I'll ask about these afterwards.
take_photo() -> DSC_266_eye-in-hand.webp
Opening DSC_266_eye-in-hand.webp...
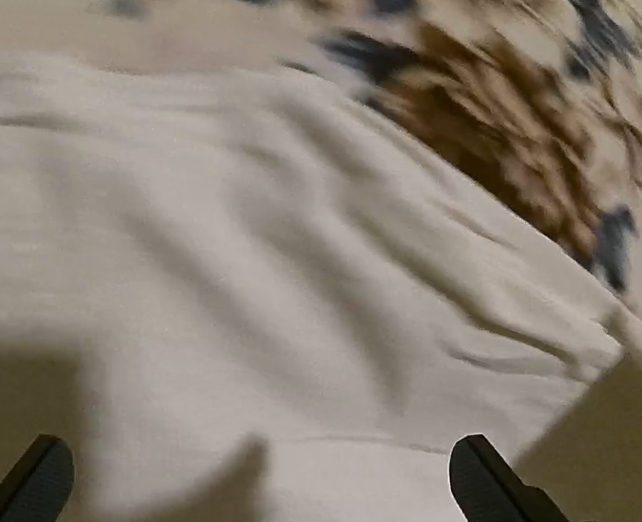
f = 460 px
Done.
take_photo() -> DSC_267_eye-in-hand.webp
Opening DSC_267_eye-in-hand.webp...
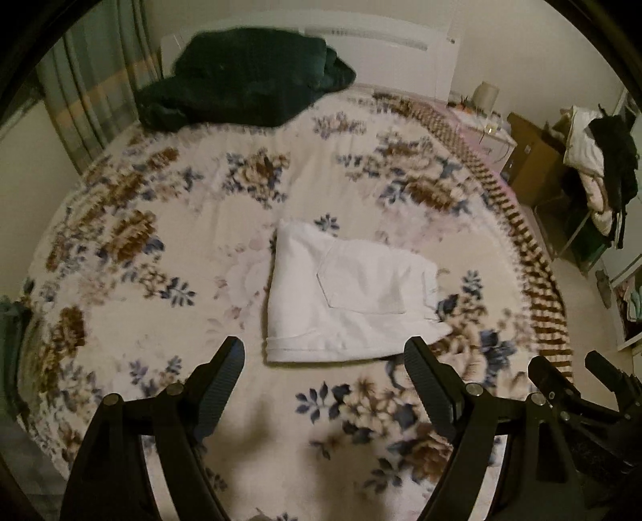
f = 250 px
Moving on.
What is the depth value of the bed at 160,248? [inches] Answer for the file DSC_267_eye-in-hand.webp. 17.9 inches
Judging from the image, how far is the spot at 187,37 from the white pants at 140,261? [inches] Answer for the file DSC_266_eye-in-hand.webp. 4.1 inches
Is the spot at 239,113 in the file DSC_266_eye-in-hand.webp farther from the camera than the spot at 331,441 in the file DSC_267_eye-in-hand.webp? No
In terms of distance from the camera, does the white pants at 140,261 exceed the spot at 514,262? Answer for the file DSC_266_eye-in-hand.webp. No
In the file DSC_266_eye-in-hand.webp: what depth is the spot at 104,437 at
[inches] 6.0 inches
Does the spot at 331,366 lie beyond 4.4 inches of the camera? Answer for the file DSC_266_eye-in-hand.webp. Yes
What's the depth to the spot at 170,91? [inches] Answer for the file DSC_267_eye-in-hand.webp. 24.4 inches
